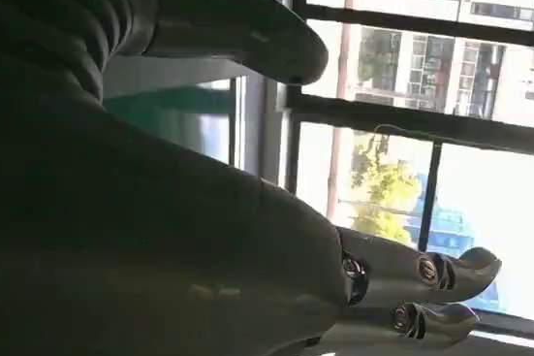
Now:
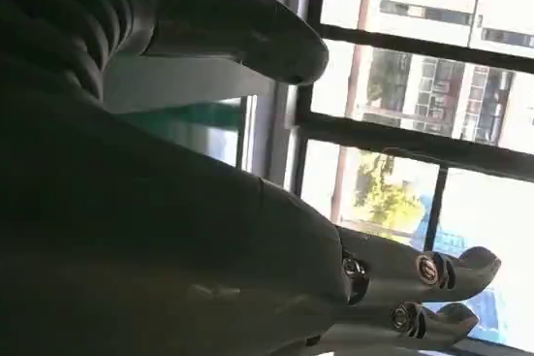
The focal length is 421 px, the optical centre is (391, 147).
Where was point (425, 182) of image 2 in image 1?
[421, 160]
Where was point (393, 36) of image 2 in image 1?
[382, 13]
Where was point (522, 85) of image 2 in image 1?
[514, 59]
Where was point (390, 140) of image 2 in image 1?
[383, 119]
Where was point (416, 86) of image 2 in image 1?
[407, 64]
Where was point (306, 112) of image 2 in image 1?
[297, 94]
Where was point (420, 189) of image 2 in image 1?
[415, 167]
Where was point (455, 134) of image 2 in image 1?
[448, 110]
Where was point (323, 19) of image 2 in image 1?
out of view
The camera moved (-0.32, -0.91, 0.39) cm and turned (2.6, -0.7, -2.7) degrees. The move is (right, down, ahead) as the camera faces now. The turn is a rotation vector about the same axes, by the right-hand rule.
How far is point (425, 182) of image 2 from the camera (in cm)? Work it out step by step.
Same point in image 1: (421, 160)
Lens distortion: small
Without the rotation = (421, 160) rotated by (-2.6, 0.7, 2.7) degrees = (425, 181)
Disparity in y = 181 - 182 = -1 px, too small to triangulate
Depth by eye ≈ 235.4 cm
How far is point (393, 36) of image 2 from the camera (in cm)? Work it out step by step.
Same point in image 1: (382, 13)
Lens distortion: small
Without the rotation = (382, 13) rotated by (-2.6, 0.7, 2.7) degrees = (393, 34)
Disparity in y = 34 - 36 = -2 px, too small to triangulate
Depth by eye ≈ 217.1 cm
